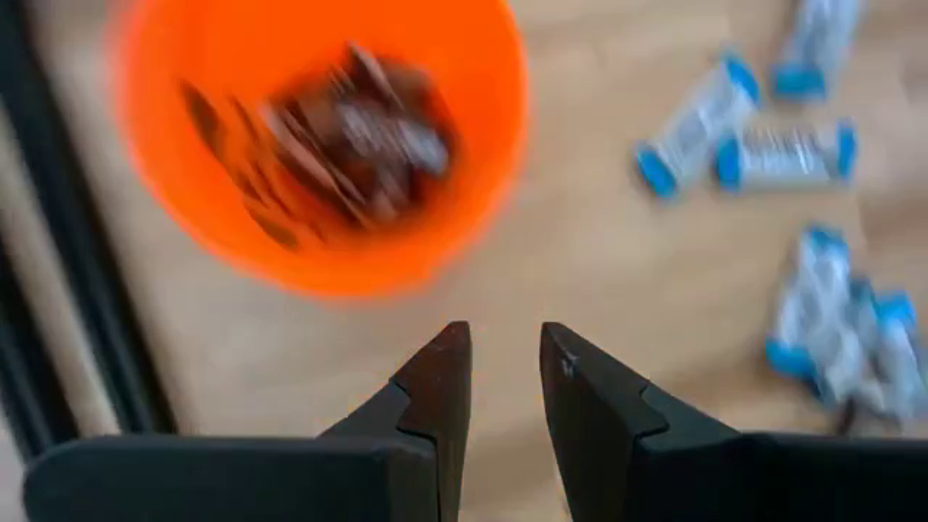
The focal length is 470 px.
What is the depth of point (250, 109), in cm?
24.1
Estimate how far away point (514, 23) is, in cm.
16.9
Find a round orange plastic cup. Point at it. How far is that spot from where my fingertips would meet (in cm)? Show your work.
Where the fingertips would meet: at (510, 347), depth: about 11.0 cm
Round orange plastic cup: at (210, 52), depth: about 20.1 cm
Forward = object depth - fingertip depth = 20.1 - 11.0 = 9.1 cm
Right of the fingertips: about -12.1 cm
Down from the fingertips: about -11.1 cm
Total distance = sqrt(forward^2 + right^2 + down^2) = sqrt(9.1^2 + (-12.1)^2 + (-11.1)^2) = 18.8 cm
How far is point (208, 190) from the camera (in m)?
0.198
